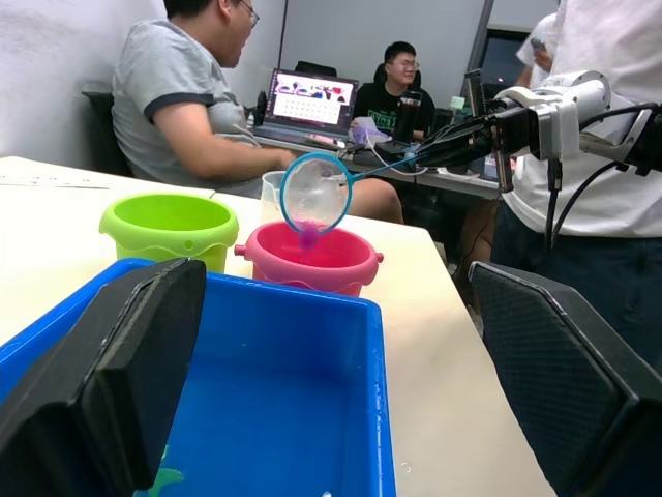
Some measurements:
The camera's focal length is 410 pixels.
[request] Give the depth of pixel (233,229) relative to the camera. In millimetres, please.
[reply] 381 mm
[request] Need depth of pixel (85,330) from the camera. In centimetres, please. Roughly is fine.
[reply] 6 cm
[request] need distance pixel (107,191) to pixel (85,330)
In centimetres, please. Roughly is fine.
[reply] 74 cm
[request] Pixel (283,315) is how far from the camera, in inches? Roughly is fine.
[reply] 12 in
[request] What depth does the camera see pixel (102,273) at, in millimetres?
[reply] 285 mm
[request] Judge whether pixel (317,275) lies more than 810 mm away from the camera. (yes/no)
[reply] no
